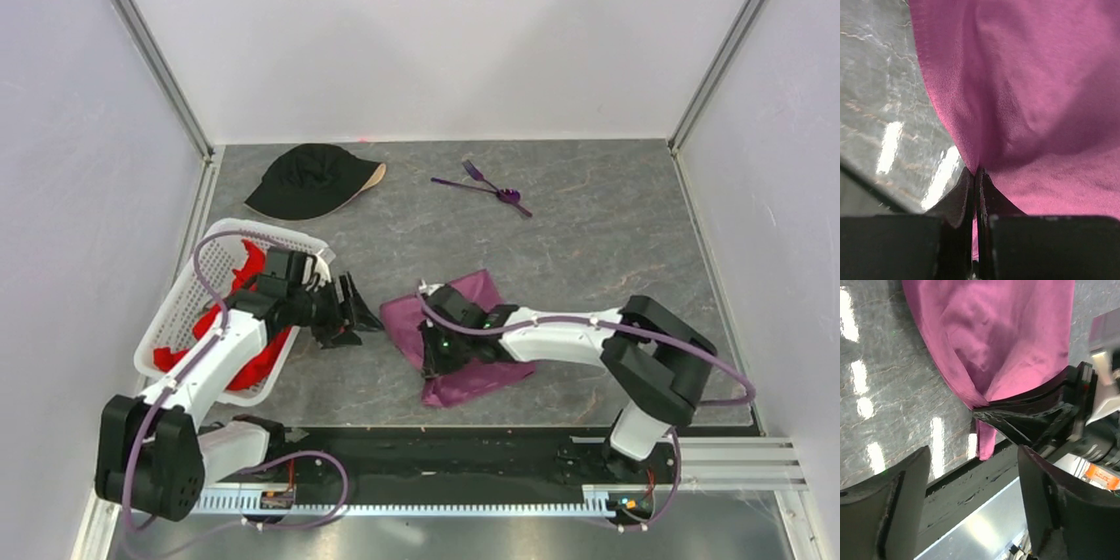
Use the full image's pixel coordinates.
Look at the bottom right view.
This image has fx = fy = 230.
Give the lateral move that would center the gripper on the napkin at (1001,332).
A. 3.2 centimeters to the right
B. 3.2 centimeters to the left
A
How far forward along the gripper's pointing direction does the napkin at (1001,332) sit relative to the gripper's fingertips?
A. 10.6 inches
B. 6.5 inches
B
